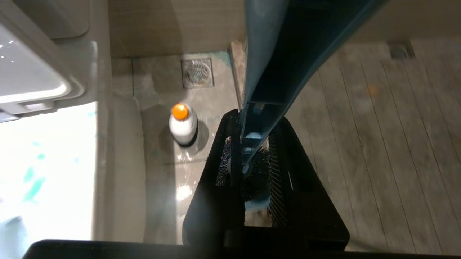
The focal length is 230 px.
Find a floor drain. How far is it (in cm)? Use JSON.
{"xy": [196, 72], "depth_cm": 73.9}
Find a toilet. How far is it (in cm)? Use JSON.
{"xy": [34, 69], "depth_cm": 21.9}
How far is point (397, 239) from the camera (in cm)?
64.1
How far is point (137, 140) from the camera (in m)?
0.631
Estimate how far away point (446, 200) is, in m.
0.680
